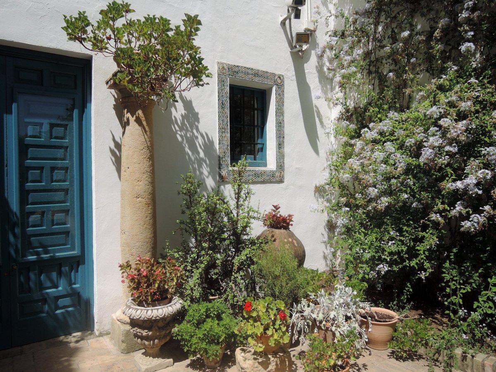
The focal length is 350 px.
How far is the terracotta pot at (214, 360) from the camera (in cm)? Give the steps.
Edges: (202, 358), (224, 347)
Actual span ≈ 24.3 cm
Span in pixels = sqrt((224 - 202)^2 + (358 - 347)^2) = 25 px
Distance = focal length * actual span / span in pixels = 350 * 24.3 / 25 = 340.2 cm
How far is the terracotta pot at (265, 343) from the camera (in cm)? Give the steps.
Edges: (264, 334), (272, 354)
Actual span ≈ 20.0 cm
Span in pixels = sqrt((272 - 264)^2 + (354 - 334)^2) = 22 px
Distance = focal length * actual span / span in pixels = 350 * 20.0 / 22 = 318.2 cm
